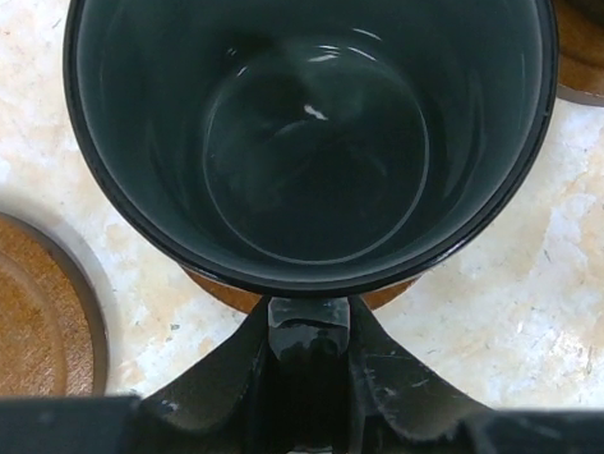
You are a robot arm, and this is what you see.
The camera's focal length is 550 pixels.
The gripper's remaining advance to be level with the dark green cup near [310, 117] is 6.0 centimetres.
